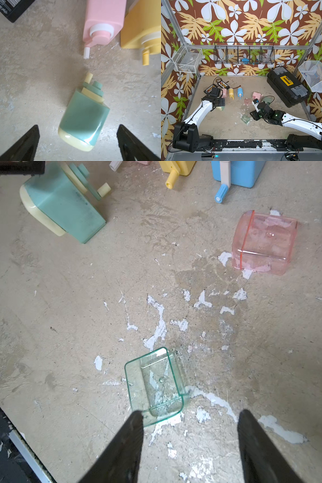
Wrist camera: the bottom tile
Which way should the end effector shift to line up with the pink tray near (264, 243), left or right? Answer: right
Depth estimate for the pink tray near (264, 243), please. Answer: roughly 0.198 m
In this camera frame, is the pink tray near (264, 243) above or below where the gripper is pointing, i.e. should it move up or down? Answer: up
